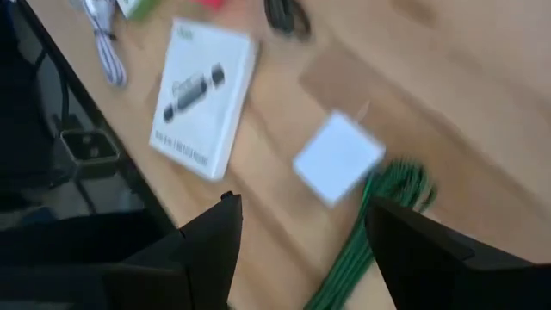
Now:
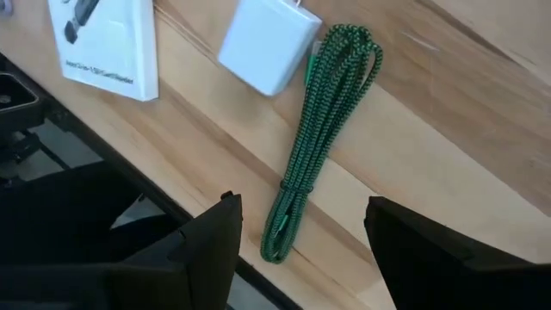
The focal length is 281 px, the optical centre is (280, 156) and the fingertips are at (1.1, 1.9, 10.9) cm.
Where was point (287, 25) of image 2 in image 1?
[358, 152]
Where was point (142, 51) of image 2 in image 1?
[223, 140]
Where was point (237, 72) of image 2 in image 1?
[306, 176]
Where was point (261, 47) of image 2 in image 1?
[332, 164]
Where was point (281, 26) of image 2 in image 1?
[353, 151]
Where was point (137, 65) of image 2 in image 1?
[215, 150]
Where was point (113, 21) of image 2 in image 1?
[207, 113]
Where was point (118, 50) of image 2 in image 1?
[204, 135]
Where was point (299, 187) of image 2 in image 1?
[339, 291]
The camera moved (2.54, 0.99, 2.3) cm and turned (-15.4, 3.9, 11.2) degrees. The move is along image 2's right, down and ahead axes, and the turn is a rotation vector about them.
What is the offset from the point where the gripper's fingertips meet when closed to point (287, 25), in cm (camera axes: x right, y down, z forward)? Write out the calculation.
Same point in image 1: (358, 152)
Lens distortion: small
Without the rotation = (358, 152) rotated by (15.4, -3.9, -11.2) degrees = (331, 61)
Parallax in x = 331 − 287 = 44 px
Pixels from centre = 331 − 280 = 51 px
Depth = (focal length × move right − pixels from centre × move ahead) ÷ parallax = (281 × 2.54 − 51 × 2.3) ÷ 44 = (713.74 − 117.3) ÷ 44 = 596.44 ÷ 44 = 13.6 cm
Right of the camera = (x − centre x) × depth ÷ focal length = (287 − 280) × 13.6 ÷ 281 = 0.3 cm
Down from the camera = (y − centre y) × depth ÷ focal length = (25 − 156) × 13.6 ÷ 281 = -6.3 cm
Offset = (right, down, depth) − fingertips = (0.3, -6.3, 13.6) − (1.1, 1.9, 10.9) = (-0.8, -8.2, 2.7) cm
If I closed now, would that point be between the fingertips? no
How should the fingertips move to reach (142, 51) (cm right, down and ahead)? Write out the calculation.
Same point in image 1: (223, 140)
Lens distortion: small
Without the rotation = (223, 140) rotated by (15.4, -3.9, -11.2) degrees = (190, 75)
Parallax in x = 190 − 142 = 48 px
Pixels from centre = 190 − 280 = -90 px
Depth = (focal length × move right − pixels from centre × move ahead) ÷ parallax = (281 × 2.54 − (-90) × 2.3) ÷ 48 = (713.74 − (-207)) ÷ 48 = 920.74 ÷ 48 = 19.2 cm
Right of the camera = (x − centre x) × depth ÷ focal length = (142 − 280) × 19.2 ÷ 281 = -9.4 cm
Down from the camera = (y − centre y) × depth ÷ focal length = (51 − 156) × 19.2 ÷ 281 = -7.2 cm
Offset = (right, down, depth) − fingertips = (-9.4, -7.2, 19.2) − (1.1, 1.9, 10.9) = (-10.5, -9.1, 8.3) cm
If I closed now, would that point be between the fingertips? no
